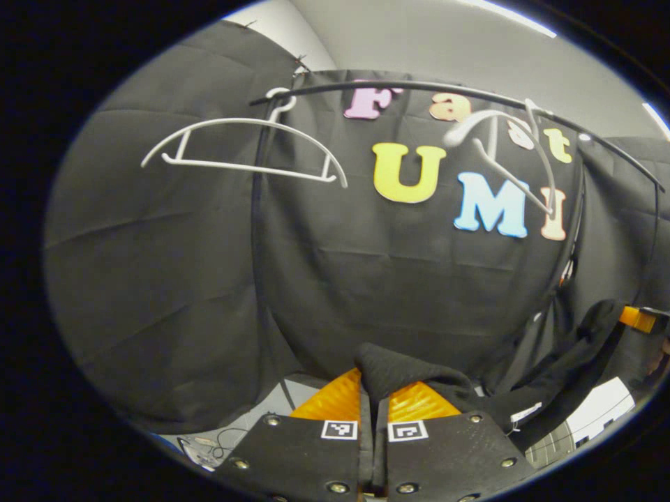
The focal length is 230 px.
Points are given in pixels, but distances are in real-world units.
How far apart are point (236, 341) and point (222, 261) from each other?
40.6 cm

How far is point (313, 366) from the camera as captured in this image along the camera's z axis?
1160 millimetres

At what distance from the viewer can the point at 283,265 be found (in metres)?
1.057

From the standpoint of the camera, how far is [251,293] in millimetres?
975

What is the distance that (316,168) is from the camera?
98.7cm

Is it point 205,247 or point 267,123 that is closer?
point 267,123

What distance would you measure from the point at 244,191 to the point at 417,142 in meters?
0.831

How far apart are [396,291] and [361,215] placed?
40.4 centimetres

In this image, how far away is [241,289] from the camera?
921mm

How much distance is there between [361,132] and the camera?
37.51 inches

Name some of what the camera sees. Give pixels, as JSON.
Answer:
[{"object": "black rail", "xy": [416, 86]}, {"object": "black garment", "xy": [554, 369]}]

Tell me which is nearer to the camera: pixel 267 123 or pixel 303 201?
pixel 267 123

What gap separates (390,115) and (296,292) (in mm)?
1104

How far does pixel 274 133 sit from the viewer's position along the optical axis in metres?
0.984

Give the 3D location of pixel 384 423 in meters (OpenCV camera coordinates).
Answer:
(0.016, 0.078, 0.062)

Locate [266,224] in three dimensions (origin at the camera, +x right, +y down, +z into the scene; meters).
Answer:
(-0.337, -0.148, 1.053)

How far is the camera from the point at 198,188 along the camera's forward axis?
0.686 m
